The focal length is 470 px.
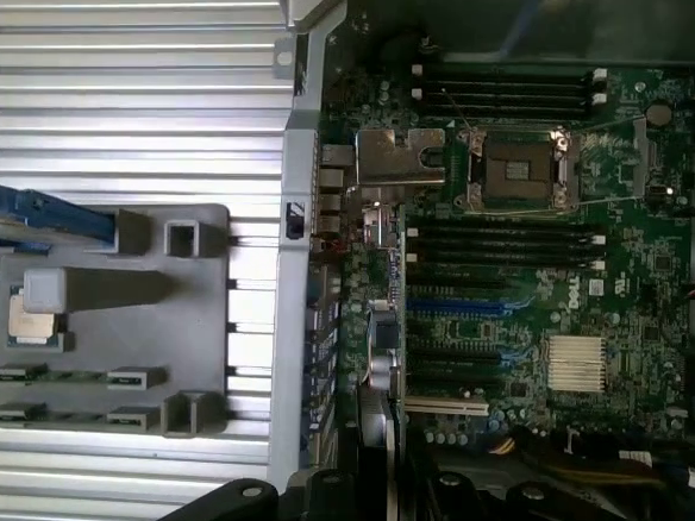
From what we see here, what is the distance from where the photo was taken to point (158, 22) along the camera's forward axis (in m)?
0.443

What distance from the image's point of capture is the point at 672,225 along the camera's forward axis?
1.249 ft

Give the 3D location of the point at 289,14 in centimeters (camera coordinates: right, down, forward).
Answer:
(-3.3, -13.9, 26.5)

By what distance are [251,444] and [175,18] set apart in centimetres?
40.2

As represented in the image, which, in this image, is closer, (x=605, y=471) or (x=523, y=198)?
(x=605, y=471)

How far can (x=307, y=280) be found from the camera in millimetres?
248

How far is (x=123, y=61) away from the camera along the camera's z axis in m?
0.443

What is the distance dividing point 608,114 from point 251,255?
0.328 meters

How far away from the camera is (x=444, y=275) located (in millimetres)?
391

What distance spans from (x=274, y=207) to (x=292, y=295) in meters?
0.195

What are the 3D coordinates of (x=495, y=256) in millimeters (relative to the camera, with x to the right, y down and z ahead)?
(123, -3, 388)

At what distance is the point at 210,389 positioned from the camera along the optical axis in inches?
16.39

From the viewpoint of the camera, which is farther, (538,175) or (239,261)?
(239,261)

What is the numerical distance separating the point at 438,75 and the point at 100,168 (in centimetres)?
32.0

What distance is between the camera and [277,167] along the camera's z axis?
429mm

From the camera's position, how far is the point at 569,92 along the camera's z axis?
0.388 m

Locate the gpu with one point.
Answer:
[377, 375]

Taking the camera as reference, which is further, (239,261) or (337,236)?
(239,261)
